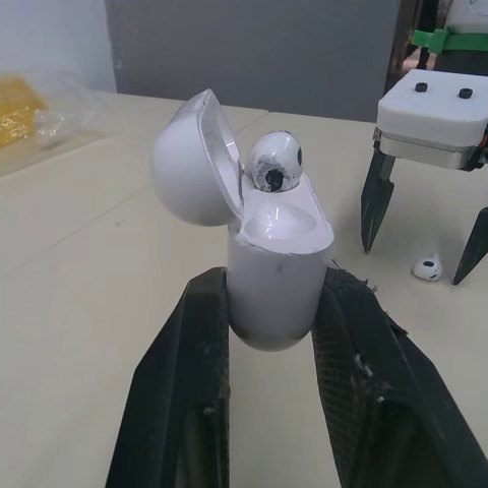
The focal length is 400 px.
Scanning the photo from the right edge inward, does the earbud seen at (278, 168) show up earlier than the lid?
yes
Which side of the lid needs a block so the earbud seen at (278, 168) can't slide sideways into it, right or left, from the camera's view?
right
